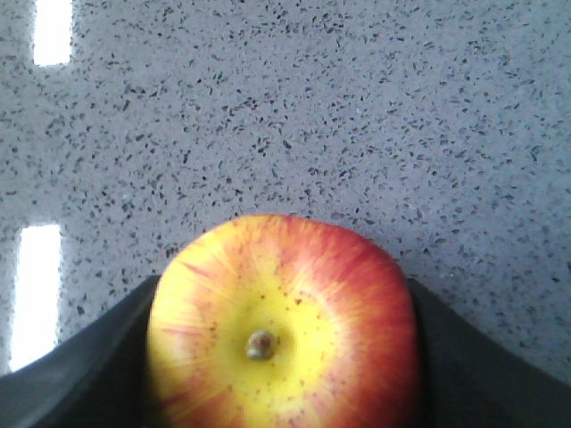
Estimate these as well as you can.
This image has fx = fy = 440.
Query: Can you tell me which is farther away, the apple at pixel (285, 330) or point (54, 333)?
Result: It's point (54, 333).
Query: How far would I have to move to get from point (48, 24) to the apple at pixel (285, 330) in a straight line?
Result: The distance is about 17.5 cm.
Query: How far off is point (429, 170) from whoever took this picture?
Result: Roughly 17.1 cm from the viewpoint.
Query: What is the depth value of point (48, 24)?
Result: 19.2 cm.
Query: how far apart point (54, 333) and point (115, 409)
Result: approx 8.3 cm
